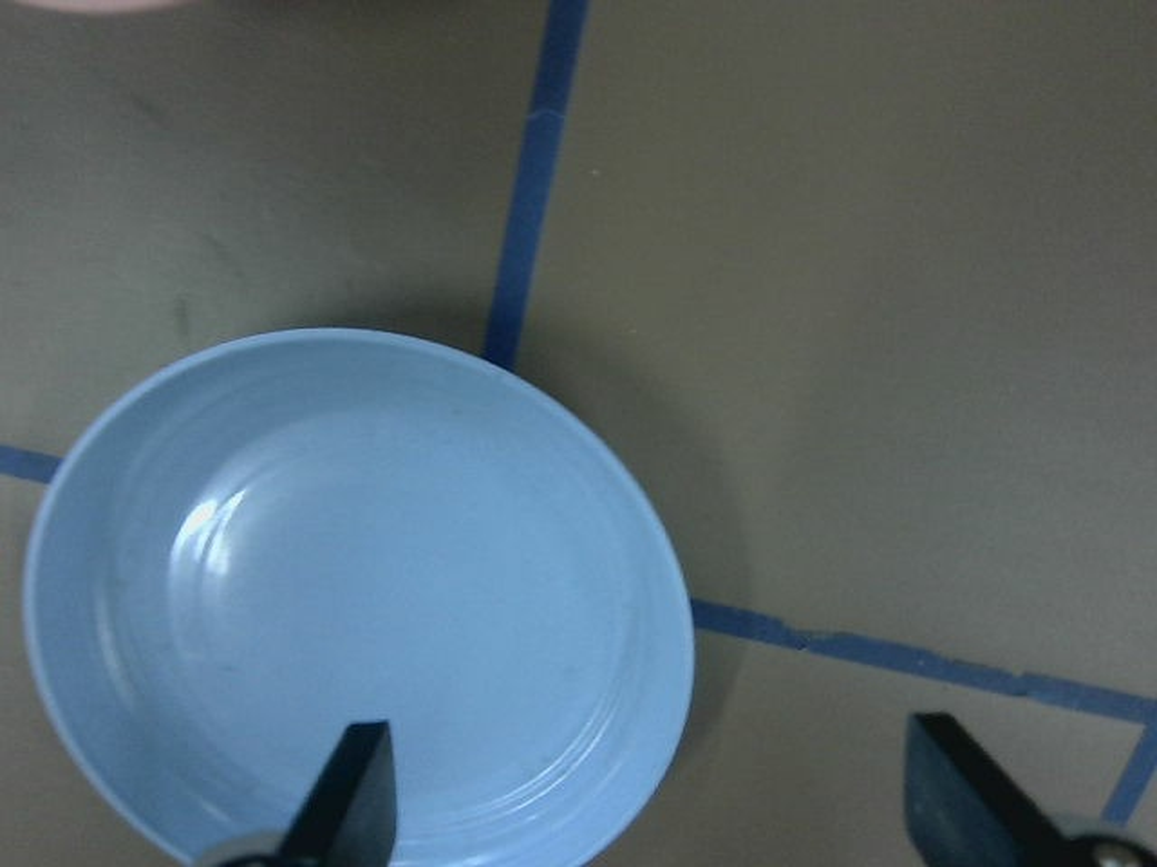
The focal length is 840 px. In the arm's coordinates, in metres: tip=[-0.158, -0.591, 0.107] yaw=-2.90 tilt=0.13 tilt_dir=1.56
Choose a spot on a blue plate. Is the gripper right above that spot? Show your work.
Blue plate: pixel (315, 531)
Spot straight below the gripper: (632, 550)
Gap right in the picture ≈ -0.098 m
Gap up in the picture ≈ 0.005 m
Picture right, in the arm's axes = (cos(yaw), sin(yaw)) = (cos(-2.90), sin(-2.90)) = (-0.971, -0.239)
Picture up, in the arm's axes = (-sin(yaw), cos(yaw)) = (0.239, -0.971)
Move = gap right × picture right + gap up × picture up = -0.098 × (-0.971, -0.239) + 0.005 × (0.239, -0.971) = (0.096, 0.019) m
New position = tip + move = (-0.158, -0.591) + (0.096, 0.019) = (-0.062, -0.572) m
Distance to move = √(0.096² + 0.019²) = 0.098 m
Lined up (within 0.02 m)? 0.098 ≥ 0.02, so no
